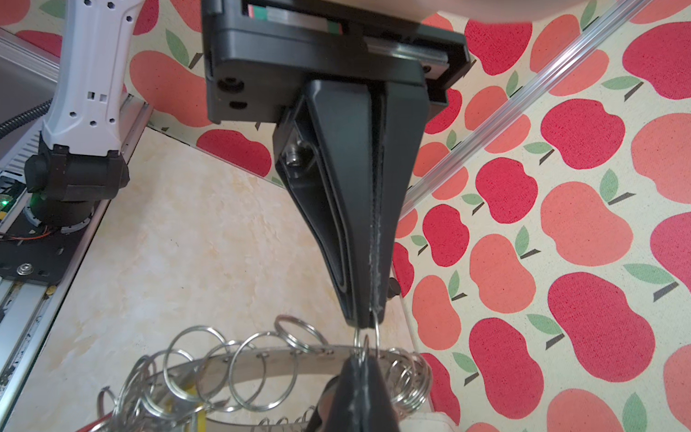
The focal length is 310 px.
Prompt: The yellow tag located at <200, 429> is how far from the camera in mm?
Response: about 118 millimetres

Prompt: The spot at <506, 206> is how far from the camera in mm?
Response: about 772 millimetres

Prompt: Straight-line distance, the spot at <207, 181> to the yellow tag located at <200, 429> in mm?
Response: about 618 millimetres

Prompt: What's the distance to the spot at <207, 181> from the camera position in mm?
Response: about 669 millimetres

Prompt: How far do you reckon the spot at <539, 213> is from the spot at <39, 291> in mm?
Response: about 895 millimetres

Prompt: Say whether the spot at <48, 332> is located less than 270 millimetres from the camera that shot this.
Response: no

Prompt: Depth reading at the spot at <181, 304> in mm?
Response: about 498 millimetres

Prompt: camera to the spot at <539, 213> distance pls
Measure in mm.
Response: about 706 millimetres

